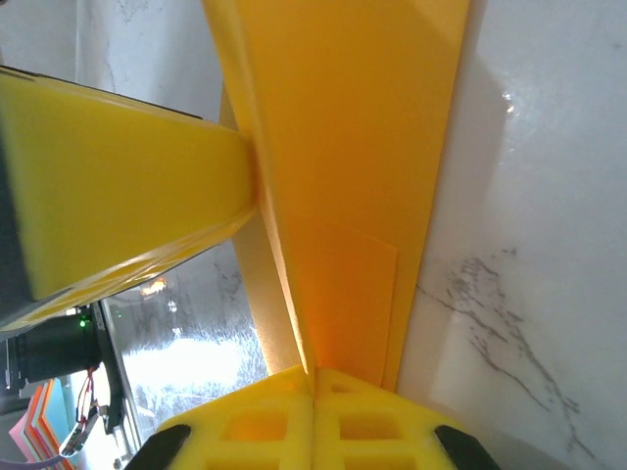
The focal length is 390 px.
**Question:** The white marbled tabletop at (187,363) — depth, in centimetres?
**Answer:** 19.3

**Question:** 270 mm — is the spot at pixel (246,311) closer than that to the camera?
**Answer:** yes

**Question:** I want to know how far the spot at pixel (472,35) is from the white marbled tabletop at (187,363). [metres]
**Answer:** 0.184

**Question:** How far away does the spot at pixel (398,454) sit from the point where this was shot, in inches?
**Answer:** 2.3

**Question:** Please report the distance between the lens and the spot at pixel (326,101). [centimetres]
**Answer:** 9.0

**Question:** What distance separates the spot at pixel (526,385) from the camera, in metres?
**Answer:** 0.061

